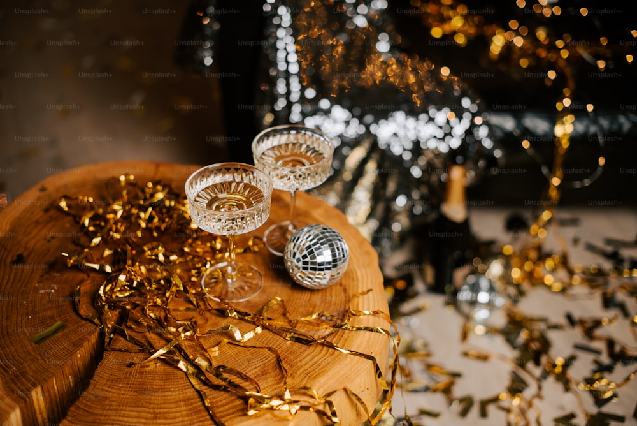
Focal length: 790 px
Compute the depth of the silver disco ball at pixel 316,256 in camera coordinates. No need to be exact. About 1.0 m
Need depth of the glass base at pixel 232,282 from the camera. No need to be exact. About 1.0 m
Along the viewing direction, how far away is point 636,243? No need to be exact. About 1.7 m
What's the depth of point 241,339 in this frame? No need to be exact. About 0.9 m
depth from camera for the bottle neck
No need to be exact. About 1.5 m
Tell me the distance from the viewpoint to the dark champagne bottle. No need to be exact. About 1.5 m
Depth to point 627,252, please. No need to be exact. About 1.6 m
